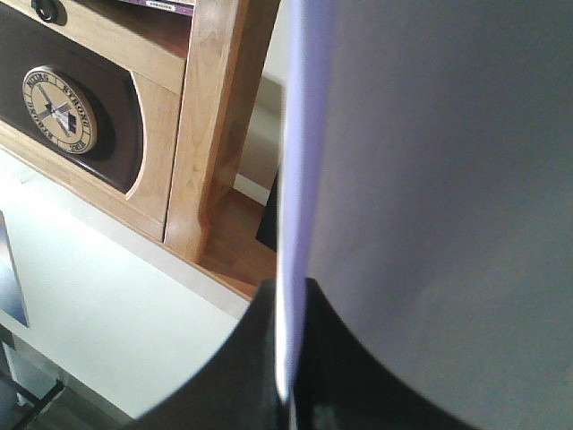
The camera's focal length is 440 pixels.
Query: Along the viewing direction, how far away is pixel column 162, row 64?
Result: ~61.2 centimetres
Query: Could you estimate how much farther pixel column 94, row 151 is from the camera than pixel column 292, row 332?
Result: ~68.0 centimetres
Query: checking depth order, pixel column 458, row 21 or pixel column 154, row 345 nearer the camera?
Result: pixel column 458, row 21
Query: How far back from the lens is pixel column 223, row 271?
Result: ~84.5 centimetres
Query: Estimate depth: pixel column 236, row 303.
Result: ~85.0 centimetres
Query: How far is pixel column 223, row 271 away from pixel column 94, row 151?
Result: ~31.6 centimetres
